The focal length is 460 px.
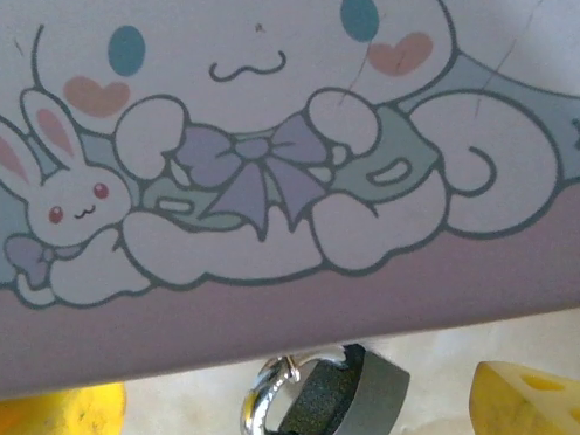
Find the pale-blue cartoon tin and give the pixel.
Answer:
[278,106]

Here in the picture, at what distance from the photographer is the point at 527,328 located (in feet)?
0.420

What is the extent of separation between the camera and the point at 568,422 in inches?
2.56

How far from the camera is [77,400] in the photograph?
0.231ft

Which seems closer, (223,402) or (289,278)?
(289,278)

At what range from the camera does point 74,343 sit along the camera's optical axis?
0.057m

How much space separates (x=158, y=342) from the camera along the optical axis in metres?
0.056

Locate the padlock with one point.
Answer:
[325,411]

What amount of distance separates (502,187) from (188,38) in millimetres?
50

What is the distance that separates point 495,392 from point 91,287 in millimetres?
71

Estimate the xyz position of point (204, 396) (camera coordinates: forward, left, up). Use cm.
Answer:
(12.6, 2.4, -4.9)

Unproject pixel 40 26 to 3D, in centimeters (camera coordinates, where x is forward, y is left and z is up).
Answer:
(6.6, 3.6, 2.8)

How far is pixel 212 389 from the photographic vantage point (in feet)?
0.416

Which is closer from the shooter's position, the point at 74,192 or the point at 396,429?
the point at 74,192

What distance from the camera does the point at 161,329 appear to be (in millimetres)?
57

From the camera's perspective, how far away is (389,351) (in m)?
0.128

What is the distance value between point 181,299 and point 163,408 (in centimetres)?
8.4

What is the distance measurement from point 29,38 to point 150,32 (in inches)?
0.69
